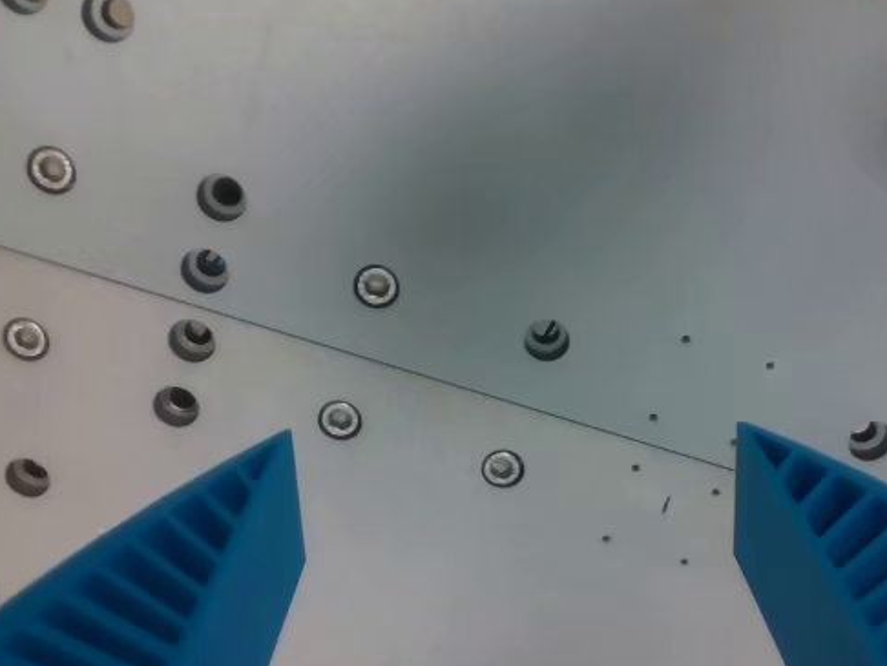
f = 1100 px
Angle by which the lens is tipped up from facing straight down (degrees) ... 20 deg
